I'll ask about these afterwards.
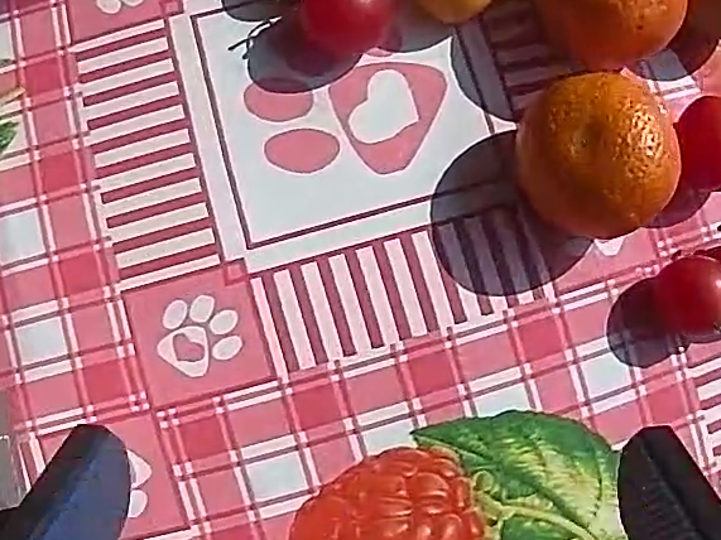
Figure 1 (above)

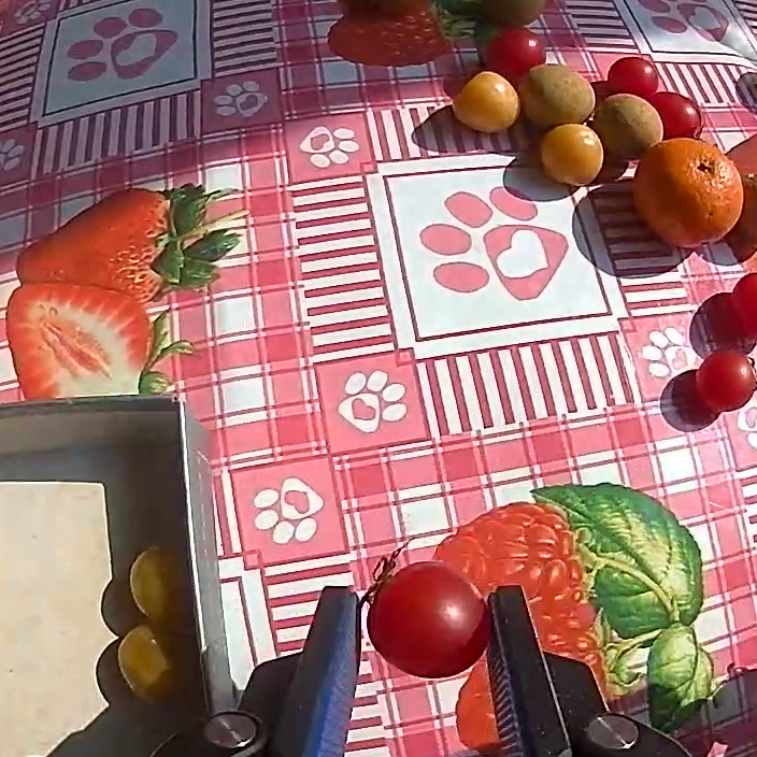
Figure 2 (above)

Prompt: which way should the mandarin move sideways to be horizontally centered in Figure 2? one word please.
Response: Left.

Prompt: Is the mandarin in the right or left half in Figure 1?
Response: Right.

